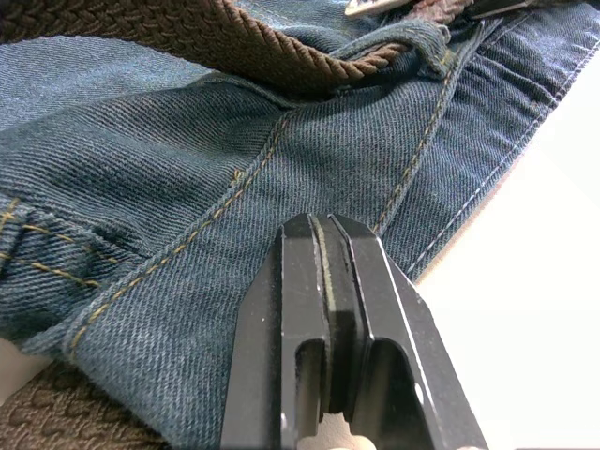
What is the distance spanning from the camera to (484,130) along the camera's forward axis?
0.402 feet

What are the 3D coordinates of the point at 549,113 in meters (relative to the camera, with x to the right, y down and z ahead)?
(0.093, -0.040, 0.133)

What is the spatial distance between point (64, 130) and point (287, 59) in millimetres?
62

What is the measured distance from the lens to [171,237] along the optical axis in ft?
0.300

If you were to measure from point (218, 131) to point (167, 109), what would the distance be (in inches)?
0.64

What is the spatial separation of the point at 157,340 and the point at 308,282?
0.112ft

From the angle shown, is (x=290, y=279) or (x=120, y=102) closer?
(x=290, y=279)

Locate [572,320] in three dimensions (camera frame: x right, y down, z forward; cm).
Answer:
(7.6, 2.7, 10.0)

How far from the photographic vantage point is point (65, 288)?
76mm

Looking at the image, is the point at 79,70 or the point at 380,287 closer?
the point at 380,287

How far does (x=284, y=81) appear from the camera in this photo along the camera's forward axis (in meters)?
0.117

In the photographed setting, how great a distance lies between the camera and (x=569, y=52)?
148mm

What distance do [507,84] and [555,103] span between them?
0.061ft

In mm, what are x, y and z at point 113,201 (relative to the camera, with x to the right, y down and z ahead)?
(-44, -5, 87)

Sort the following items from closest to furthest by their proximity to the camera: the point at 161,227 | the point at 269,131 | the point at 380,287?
the point at 380,287 → the point at 161,227 → the point at 269,131

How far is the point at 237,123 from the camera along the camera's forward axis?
118 mm

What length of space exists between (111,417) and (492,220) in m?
0.112

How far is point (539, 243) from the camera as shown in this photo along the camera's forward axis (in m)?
0.110

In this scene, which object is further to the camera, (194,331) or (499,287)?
(499,287)

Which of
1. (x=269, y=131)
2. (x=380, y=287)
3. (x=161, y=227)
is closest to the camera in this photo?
(x=380, y=287)

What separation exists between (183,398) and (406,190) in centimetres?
7.5

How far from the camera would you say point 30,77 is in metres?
0.124

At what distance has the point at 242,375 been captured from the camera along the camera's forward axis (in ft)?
0.175
